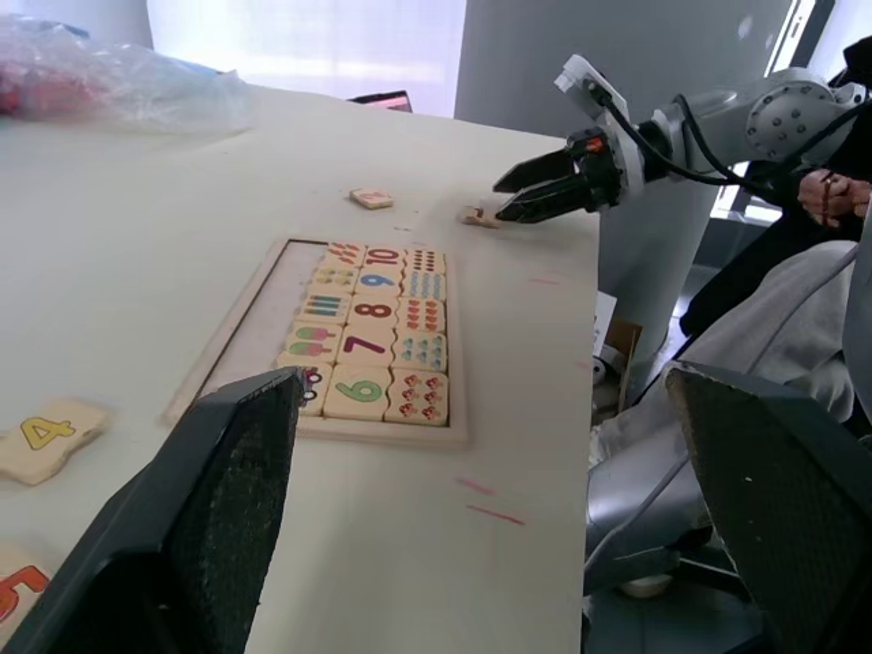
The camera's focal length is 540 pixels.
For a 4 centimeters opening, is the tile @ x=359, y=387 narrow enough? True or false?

True

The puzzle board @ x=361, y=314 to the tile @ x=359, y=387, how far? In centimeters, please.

My estimate is 6.7 centimeters.

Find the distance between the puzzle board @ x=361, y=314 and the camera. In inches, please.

It's roughly 12.1 inches from the lens.

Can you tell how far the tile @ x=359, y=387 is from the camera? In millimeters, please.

250 millimeters from the camera.

